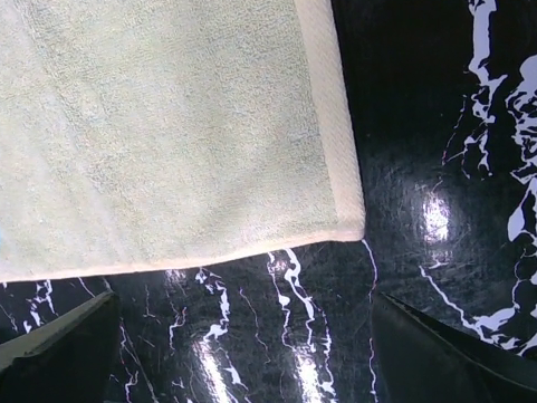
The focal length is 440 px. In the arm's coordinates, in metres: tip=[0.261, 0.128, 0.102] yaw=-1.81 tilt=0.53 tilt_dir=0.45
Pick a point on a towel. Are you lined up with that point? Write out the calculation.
Towel: pixel (89, 124)
Where the gripper would land: (307, 208)
Error right in the picture: about -0.126 m
Error up in the picture: about 0.035 m
Picture right, in the arm's axes = (cos(yaw), sin(yaw)) = (cos(-1.81), sin(-1.81)) = (-0.237, -0.972)
Picture up, in the arm's axes = (-sin(yaw), cos(yaw)) = (0.972, -0.237)
Move = error right * picture right + error up * picture up = -0.126 * (-0.237, -0.972) + 0.035 * (0.972, -0.237) = (0.064, 0.114) m
Goal = tip + move = (0.261, 0.128) + (0.064, 0.114) = (0.325, 0.242) m
Length of the move = sqrt(0.064^2 + 0.114^2) = 0.131 m
Lined up (within 0.02 m)? 0.131 >= 0.02, so no
